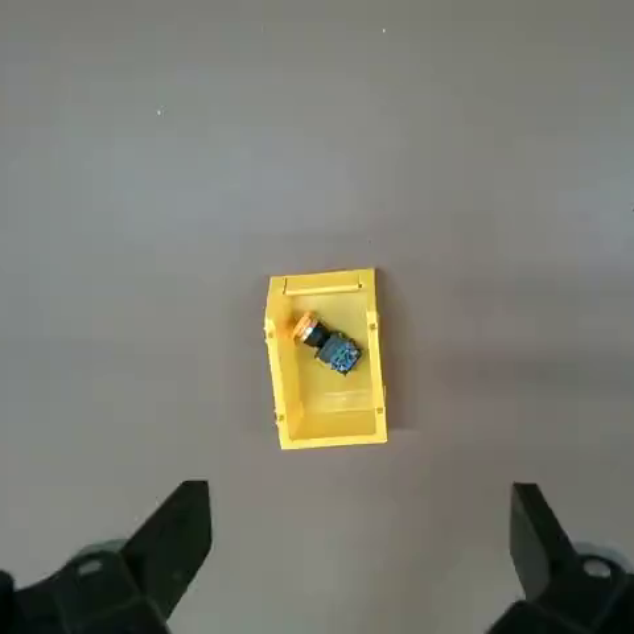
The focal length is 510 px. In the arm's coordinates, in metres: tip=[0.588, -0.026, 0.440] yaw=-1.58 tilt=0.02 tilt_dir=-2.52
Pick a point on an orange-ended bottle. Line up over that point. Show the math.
Orange-ended bottle: at (329, 344)
Spot straight below the gripper: (384, 312)
Offset right in the image ≈ -0.062 m
Offset up in the image ≈ -0.032 m
Image right, in the arm's axes = (cos(yaw), sin(yaw)) = (cos(-1.58), sin(-1.58)) = (-0.009, -1.000)
Image up, in the arm's axes = (-sin(yaw), cos(yaw)) = (1.000, -0.009)
Move = offset right × image right + offset up × image up = -0.062 × (-0.009, -1.000) + (-0.032) × (1.000, -0.009) = (-0.031, 0.062) m
New position = tip + move = (0.588, -0.026) + (-0.031, 0.062) = (0.557, 0.036) m
Length of the move = √((-0.031)² + 0.062²) = 0.069 m
Lined up already (within 0.02 m)? 0.069 ≥ 0.02, so no
